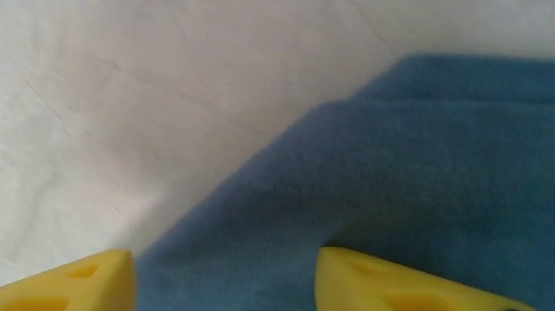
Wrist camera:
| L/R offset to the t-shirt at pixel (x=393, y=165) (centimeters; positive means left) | -3.3 |
